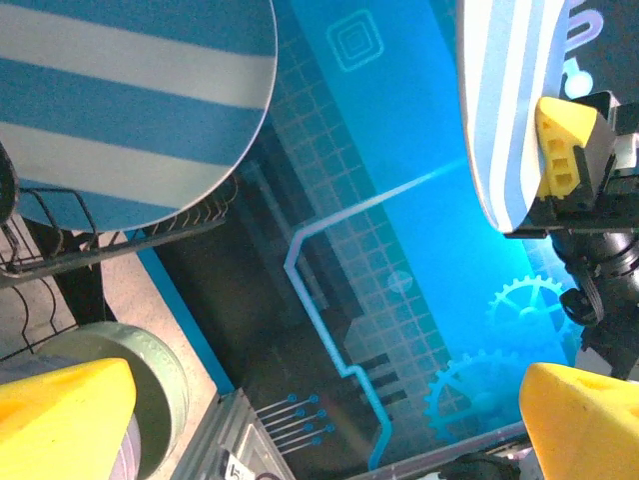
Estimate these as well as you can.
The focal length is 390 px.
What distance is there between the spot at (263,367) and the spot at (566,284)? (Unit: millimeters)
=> approximately 575 millimeters
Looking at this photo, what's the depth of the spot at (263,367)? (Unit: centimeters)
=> approximately 76.1 centimeters
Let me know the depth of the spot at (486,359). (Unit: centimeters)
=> approximately 72.0 centimeters
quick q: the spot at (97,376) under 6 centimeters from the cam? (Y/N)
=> N
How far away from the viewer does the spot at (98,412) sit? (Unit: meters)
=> approximately 0.081 meters
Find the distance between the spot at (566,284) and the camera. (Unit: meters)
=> approximately 0.672 meters
